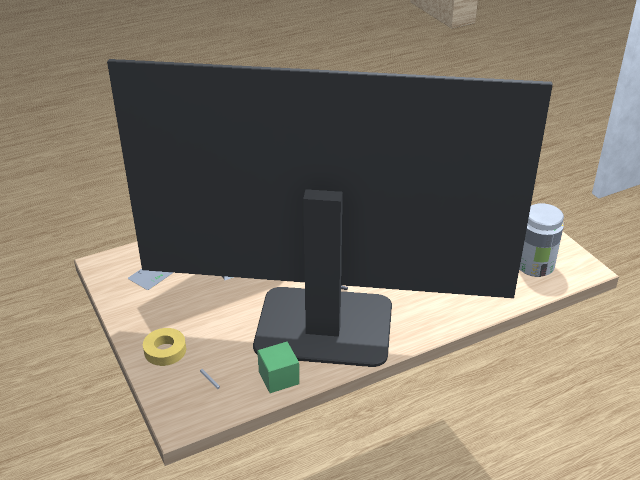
Has the point at 438,13 got more than 2 m of space between it and the camera? (Y/N) -> Y
Guess how far the jar seen at 542,240 is from the lens. Measure in m. Round it. -> 1.5
Compute the depth of the block seen at 278,367 in camera coordinates. Measure in m. Round it. -> 1.3
Of the point at 149,128 and the point at 368,433, which sits deeper in the scene? -> point at 368,433
How much more depth does the point at 66,103 have than the point at 529,242? Measure in m. Round it. -> 2.4
How far off is the monitor seen at 330,188 from whoever took this picture? Measure in m. Round it. -> 1.2
The point at 591,363 and the point at 341,324: which is further from the camera? -> point at 591,363
Could you tell me how far apart the monitor seen at 330,188 and the jar seen at 542,240 really are? Measure in m. Round it. -> 0.4
